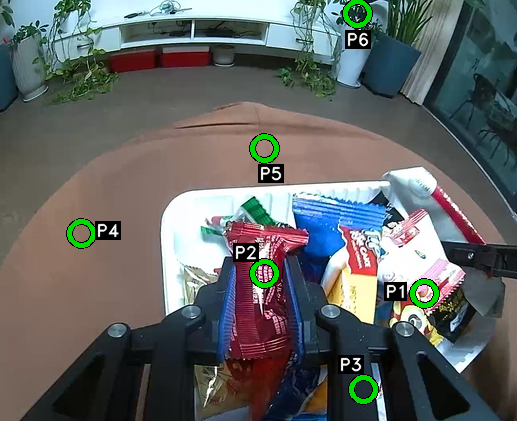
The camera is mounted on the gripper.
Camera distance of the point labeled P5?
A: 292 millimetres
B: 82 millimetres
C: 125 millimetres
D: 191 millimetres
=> A
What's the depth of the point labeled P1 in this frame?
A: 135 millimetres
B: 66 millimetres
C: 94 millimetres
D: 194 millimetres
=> A
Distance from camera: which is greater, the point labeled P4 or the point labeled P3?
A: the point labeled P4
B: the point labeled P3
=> A
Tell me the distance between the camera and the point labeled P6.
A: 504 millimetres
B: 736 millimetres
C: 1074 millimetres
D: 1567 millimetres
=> D
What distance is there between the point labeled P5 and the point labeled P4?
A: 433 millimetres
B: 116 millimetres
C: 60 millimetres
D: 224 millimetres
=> D
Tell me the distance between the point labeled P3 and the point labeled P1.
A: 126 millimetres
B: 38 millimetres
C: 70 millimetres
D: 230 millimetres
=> A
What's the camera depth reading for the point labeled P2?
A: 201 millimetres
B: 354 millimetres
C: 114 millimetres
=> C
